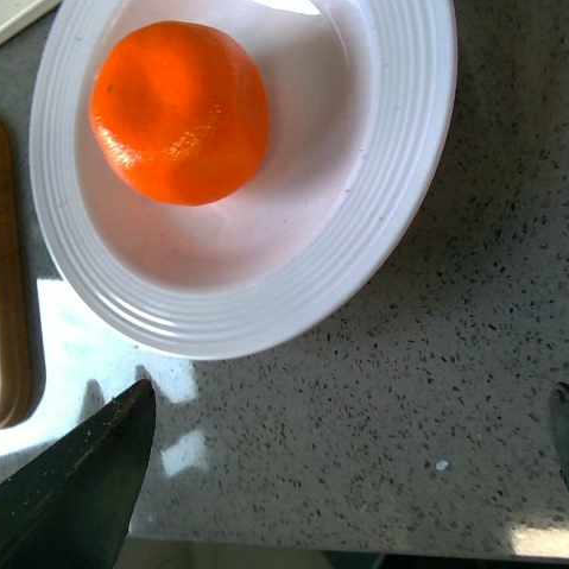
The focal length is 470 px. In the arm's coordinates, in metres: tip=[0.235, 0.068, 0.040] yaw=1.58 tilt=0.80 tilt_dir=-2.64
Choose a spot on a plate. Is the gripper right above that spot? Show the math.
Plate: at (226, 278)
Spot straight below the gripper: (442, 382)
Gap right in the picture ≈ -0.089 m
Gap up in the picture ≈ 0.044 m
Picture right, in the arm's axes = (cos(yaw), sin(yaw)) = (cos(1.58), sin(1.58)) = (-0.009, 1.000)
Picture up, in the arm's axes = (-sin(yaw), cos(yaw)) = (-1.000, -0.009)
Move = gap right × picture right + gap up × picture up = -0.089 × (-0.009, 1.000) + 0.044 × (-1.000, -0.009) = (-0.043, -0.089) m
Goal = tip + move = (0.235, 0.068) + (-0.043, -0.089) = (0.192, -0.021) m
Distance to move = √((-0.043)² + (-0.089)²) = 0.099 m
Lined up (within 0.02 m)? 0.099 ≥ 0.02, so no
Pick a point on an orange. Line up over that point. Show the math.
Orange: at (178, 100)
Spot straight below the gripper: (442, 382)
Gap right in the picture ≈ -0.080 m
Gap up in the picture ≈ 0.103 m
Picture right, in the arm's axes = (cos(yaw), sin(yaw)) = (cos(1.58), sin(1.58)) = (-0.009, 1.000)
Picture up, in the arm's axes = (-sin(yaw), cos(yaw)) = (-1.000, -0.009)
Move = gap right × picture right + gap up × picture up = -0.080 × (-0.009, 1.000) + 0.103 × (-1.000, -0.009) = (-0.102, -0.081) m
Goal = tip + move = (0.235, 0.068) + (-0.102, -0.081) = (0.133, -0.013) m
Distance to move = √((-0.102)² + (-0.081)²) = 0.130 m
Already lined up (within 0.02 m)? 0.130 ≥ 0.02, so no
